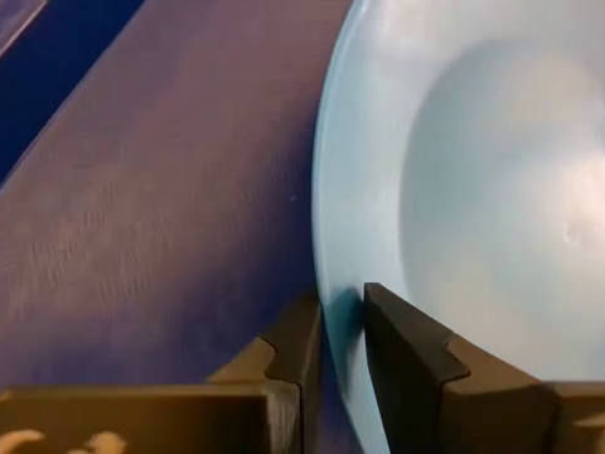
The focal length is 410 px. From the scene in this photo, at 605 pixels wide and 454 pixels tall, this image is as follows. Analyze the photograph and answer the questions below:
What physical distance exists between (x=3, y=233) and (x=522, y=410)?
13.4cm

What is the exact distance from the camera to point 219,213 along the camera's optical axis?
0.14 meters

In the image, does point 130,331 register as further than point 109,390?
Yes

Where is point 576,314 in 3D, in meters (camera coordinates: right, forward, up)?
(0.097, 0.142, -0.031)

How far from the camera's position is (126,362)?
0.399 feet

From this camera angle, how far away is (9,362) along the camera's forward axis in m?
0.11

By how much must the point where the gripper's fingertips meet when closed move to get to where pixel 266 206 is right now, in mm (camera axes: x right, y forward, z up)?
(-23, 32, 27)

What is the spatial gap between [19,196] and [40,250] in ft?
0.06

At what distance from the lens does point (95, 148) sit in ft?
0.42

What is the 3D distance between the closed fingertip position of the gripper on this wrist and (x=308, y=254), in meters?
0.04

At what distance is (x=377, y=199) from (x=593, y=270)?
9.1 centimetres

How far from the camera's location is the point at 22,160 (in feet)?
0.40

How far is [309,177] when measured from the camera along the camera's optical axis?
0.15 metres

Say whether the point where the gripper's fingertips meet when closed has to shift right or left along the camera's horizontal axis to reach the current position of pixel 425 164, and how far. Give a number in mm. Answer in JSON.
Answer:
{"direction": "right", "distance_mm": 28}

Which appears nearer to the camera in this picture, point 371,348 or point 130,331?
point 371,348

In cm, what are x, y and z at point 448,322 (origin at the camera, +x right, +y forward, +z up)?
(4.6, 12.7, -3.0)

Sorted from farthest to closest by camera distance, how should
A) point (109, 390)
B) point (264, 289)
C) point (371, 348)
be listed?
point (264, 289)
point (371, 348)
point (109, 390)

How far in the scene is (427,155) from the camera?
0.13 meters

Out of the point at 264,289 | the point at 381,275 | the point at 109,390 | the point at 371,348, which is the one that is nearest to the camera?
the point at 109,390

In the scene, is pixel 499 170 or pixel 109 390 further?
pixel 499 170

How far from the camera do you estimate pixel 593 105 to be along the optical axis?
0.15 m

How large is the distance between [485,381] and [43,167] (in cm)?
12.9

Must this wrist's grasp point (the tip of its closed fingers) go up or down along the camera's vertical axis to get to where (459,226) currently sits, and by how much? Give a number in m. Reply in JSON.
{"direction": "up", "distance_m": 0.020}

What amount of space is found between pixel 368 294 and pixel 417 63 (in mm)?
73

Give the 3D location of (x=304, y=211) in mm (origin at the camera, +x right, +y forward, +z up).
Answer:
(1, 145, 6)

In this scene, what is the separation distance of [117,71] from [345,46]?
7.5cm

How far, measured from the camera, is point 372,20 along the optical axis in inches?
4.46
